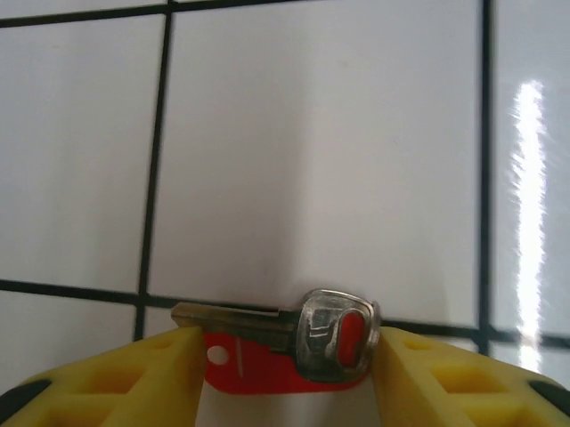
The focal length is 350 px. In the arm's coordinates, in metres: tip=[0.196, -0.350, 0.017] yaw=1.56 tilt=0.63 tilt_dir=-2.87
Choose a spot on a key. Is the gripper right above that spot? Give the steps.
Key: pixel (307, 331)
Going straight down, the gripper lands at: (289, 343)
Offset right in the image ~ 0.005 m
Offset up in the image ~ 0.004 m
Image right, in the arm's axes = (cos(yaw), sin(yaw)) = (cos(1.56), sin(1.56)) = (0.011, 1.000)
Image up, in the arm's axes = (-sin(yaw), cos(yaw)) = (-1.000, 0.011)
Move = offset right * image right + offset up * image up = 0.005 * (0.011, 1.000) + 0.004 * (-1.000, 0.011) = (-0.004, 0.005) m
Goal = tip + move = (0.196, -0.350) + (-0.004, 0.005) = (0.192, -0.345) m
Distance to move = sqrt((-0.004)**2 + 0.005**2) = 0.006 m
Lined up (within 0.02 m)? 0.006 < 0.02, so yes
